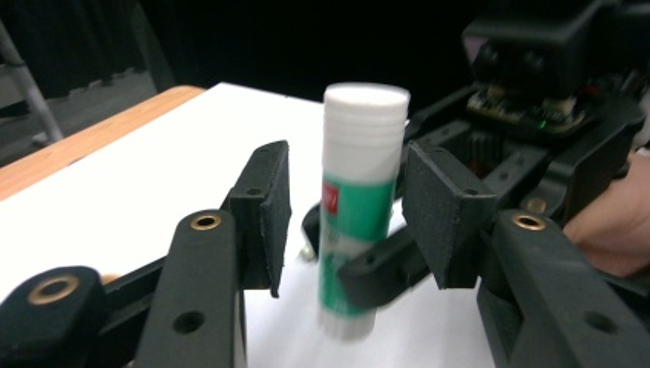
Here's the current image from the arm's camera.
Which of the point at [123, 26] and the point at [318, 232] is at the greater distance from the camera? Answer in a sentence. Answer: Given the point at [123, 26] and the point at [318, 232], the farther one from the lens is the point at [123, 26].
Estimate depth: the point at [331, 117]. Use mm. Answer in a sentence. Answer: Looking through the camera, the point at [331, 117] is about 99 millimeters away.
how far apart the point at [94, 166] and the point at [318, 232]
Use mm. Answer in a sentence. Answer: As the crow flies, the point at [94, 166] to the point at [318, 232] is 351 millimeters.
I'd like to know the distance between the point at [118, 89] and the point at [123, 26]. Use mm. Answer in a sentence. Answer: From the point at [118, 89] to the point at [123, 26] it is 430 millimeters.
